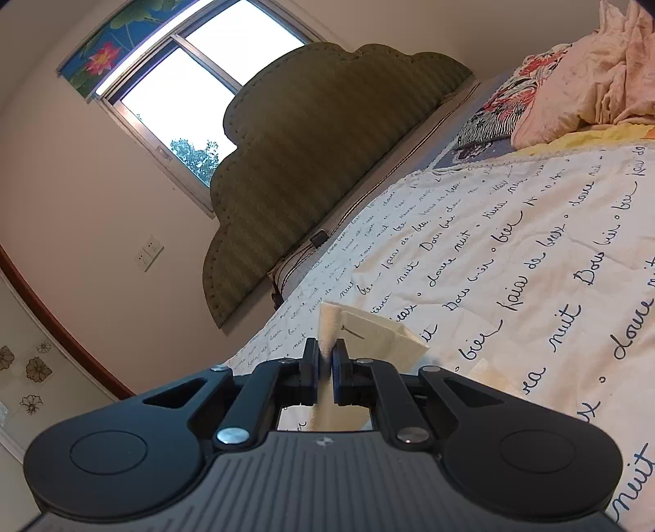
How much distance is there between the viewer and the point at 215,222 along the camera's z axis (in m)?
1.463

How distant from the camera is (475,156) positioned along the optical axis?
643 mm

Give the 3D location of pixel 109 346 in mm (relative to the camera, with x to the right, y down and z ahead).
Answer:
(-1243, 404, 1412)

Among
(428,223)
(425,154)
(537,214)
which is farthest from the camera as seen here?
(425,154)

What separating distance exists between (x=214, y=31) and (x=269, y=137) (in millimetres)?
858

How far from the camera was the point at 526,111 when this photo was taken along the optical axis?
0.530 meters

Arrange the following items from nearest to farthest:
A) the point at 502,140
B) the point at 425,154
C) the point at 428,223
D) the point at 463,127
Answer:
the point at 428,223
the point at 502,140
the point at 463,127
the point at 425,154

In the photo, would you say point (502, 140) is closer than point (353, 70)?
Yes

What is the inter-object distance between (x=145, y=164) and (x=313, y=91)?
38.00 inches

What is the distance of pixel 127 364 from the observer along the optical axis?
57.23 inches

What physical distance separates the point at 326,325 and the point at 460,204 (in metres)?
0.407

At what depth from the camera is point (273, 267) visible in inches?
57.65

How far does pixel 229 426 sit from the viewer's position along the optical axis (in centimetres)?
6.0

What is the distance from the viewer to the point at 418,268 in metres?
0.413

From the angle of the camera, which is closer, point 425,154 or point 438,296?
point 438,296

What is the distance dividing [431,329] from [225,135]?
1.431 m

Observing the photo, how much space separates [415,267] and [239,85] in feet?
5.052

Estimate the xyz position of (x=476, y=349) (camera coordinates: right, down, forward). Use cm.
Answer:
(13.5, 6.4, 24.3)

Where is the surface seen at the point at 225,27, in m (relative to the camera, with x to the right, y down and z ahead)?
(-0.592, -1.487, 1.304)

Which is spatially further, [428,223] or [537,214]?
[428,223]

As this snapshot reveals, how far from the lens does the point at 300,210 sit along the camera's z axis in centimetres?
149.1

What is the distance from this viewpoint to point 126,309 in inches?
55.53

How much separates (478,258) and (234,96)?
1492 mm
